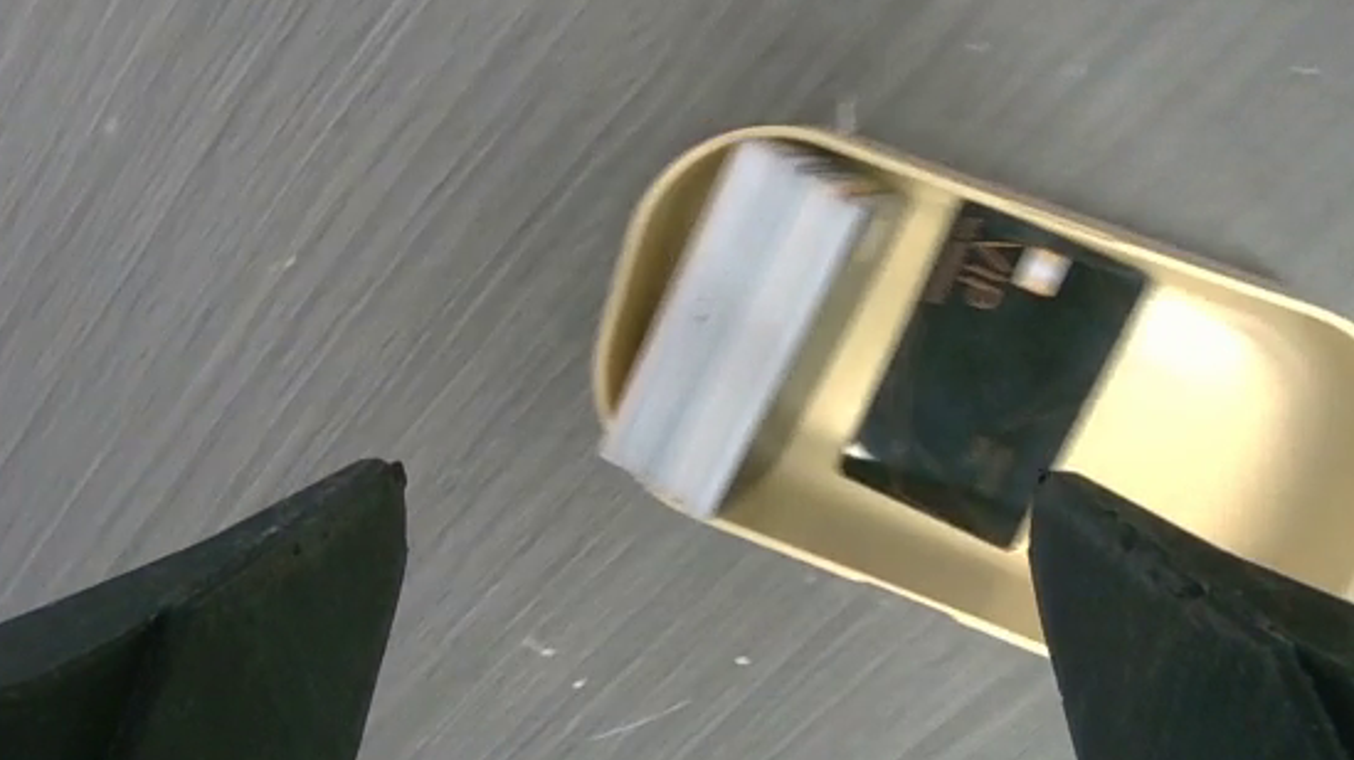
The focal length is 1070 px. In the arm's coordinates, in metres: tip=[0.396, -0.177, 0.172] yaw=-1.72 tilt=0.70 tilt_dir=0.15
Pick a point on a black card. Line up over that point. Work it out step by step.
Black card: pixel (1027, 304)
Spot straight below the gripper: (835, 326)
Gap right in the picture ≈ 0.045 m
Gap up in the picture ≈ 0.001 m
Picture right, in the arm's axes = (cos(yaw), sin(yaw)) = (cos(-1.72), sin(-1.72)) = (-0.149, -0.989)
Picture up, in the arm's axes = (-sin(yaw), cos(yaw)) = (0.989, -0.149)
Move = gap right × picture right + gap up × picture up = 0.045 × (-0.149, -0.989) + 0.001 × (0.989, -0.149) = (-0.006, -0.045) m
Target = tip + move = (0.396, -0.177) + (-0.006, -0.045) = (0.390, -0.222) m
Length of the move = √((-0.006)² + (-0.045)²) = 0.045 m
Lined up before the move (within 0.02 m)? 0.045 ≥ 0.02, so no
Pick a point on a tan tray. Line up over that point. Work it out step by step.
Tan tray: pixel (1251, 428)
Spot straight below the gripper: (835, 326)
Gap right in the picture ≈ 0.104 m
Gap up in the picture ≈ -0.030 m
Picture right, in the arm's axes = (cos(yaw), sin(yaw)) = (cos(-1.72), sin(-1.72)) = (-0.149, -0.989)
Picture up, in the arm's axes = (-sin(yaw), cos(yaw)) = (0.989, -0.149)
Move = gap right × picture right + gap up × picture up = 0.104 × (-0.149, -0.989) + (-0.030) × (0.989, -0.149) = (-0.045, -0.098) m
Target = tip + move = (0.396, -0.177) + (-0.045, -0.098) = (0.351, -0.275) m
Length of the move = √((-0.045)² + (-0.098)²) = 0.108 m
Lined up before the move (within 0.02 m)? 0.108 ≥ 0.02, so no
